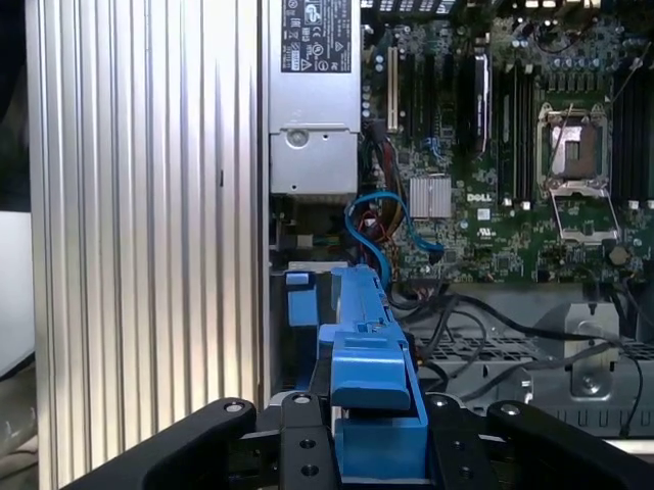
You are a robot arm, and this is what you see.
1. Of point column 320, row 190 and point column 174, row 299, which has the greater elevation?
point column 320, row 190
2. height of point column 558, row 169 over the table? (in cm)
1.8 centimeters
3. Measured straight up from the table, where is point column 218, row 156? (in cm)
0.0 centimeters
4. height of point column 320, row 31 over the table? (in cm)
16.3 centimeters
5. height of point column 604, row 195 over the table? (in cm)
2.3 centimeters
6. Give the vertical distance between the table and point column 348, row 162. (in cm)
16.2 centimeters
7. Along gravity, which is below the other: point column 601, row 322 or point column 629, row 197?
point column 629, row 197
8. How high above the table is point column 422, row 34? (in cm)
2.2 centimeters
